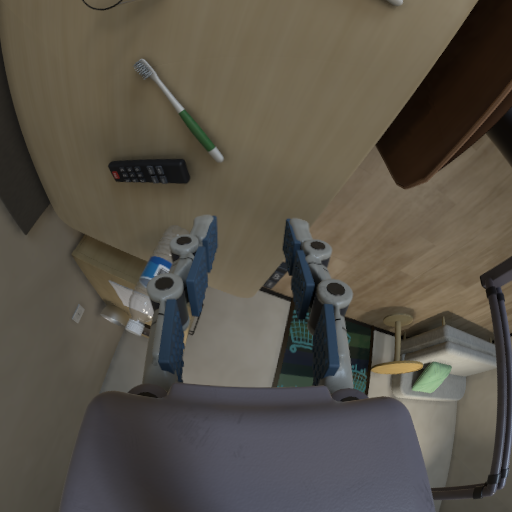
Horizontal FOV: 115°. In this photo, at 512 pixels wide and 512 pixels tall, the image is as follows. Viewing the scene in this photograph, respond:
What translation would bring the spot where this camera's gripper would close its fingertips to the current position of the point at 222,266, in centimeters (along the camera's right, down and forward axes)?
(-7.8, 2.9, 46.8)

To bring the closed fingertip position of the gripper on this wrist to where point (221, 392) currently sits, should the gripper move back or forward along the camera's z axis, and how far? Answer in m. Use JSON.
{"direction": "back", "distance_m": 0.088}

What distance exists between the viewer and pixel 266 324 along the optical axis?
232.7 cm

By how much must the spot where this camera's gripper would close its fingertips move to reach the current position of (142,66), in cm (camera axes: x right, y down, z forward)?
(-14.1, -23.6, 9.7)

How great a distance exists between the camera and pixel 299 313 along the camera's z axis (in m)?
0.110

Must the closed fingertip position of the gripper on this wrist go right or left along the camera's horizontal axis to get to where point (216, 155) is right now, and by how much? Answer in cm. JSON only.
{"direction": "left", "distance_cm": 5.2}

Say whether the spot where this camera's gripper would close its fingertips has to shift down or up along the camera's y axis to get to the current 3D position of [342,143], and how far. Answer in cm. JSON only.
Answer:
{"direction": "up", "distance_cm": 13.5}

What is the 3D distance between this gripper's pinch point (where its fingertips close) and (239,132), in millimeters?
230

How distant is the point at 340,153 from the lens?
0.294 meters

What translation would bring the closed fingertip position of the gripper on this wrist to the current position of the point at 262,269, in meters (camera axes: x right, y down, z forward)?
(0.018, 0.034, 0.433)

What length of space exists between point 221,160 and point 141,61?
182mm

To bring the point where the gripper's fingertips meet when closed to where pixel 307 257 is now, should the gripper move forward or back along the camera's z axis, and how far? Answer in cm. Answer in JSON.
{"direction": "back", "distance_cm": 2.4}

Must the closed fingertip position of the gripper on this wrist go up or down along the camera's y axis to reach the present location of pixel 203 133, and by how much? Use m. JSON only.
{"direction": "up", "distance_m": 0.161}

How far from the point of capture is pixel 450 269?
5.122ft

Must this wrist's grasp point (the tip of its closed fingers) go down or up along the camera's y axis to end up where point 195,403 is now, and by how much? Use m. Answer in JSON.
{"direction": "down", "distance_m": 0.036}

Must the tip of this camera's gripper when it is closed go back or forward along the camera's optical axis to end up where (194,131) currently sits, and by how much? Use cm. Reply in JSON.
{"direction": "forward", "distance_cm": 16.6}

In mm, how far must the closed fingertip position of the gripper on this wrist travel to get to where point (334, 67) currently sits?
222

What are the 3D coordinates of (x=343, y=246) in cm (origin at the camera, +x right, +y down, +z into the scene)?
(61.2, -6.6, 170.7)
